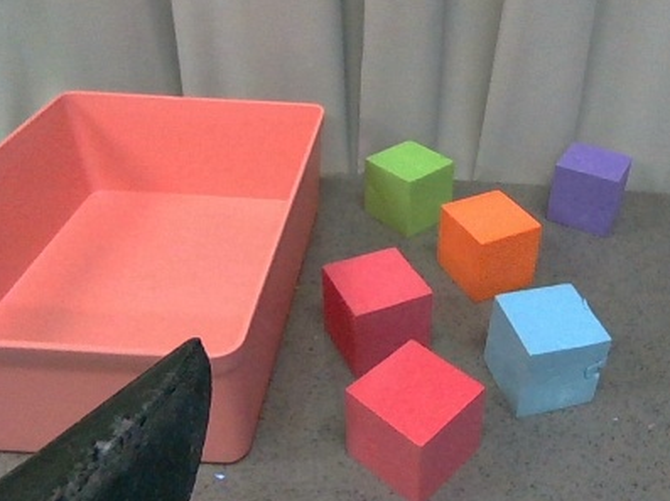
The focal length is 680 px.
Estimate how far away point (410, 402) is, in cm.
38.5
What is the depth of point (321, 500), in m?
0.392
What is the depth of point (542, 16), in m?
0.619
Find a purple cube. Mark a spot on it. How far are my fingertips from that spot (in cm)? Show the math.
Where the fingertips would meet: pixel (492, 365), depth ≈ 10.2 cm
Purple cube: pixel (591, 174), depth ≈ 62.7 cm
Ahead = object depth - fingertip depth = 62.7 - 10.2 = 52.5 cm
Right of the fingertips ≈ 14.6 cm
Down from the fingertips ≈ -8.2 cm
Total distance = √(ahead² + right² + down²) = √(52.5² + 14.6² + (-8.2)²) = 55.1 cm
